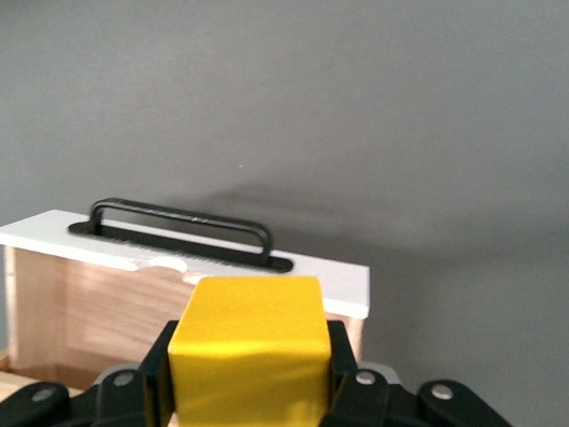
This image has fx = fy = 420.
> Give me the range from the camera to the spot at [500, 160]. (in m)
0.432 m
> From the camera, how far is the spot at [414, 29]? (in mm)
410 mm
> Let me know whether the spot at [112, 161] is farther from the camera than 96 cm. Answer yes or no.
no
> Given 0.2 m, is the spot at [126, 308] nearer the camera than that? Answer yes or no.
no
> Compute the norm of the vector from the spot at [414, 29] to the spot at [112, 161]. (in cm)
37.4 cm
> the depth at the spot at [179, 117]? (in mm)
476 mm
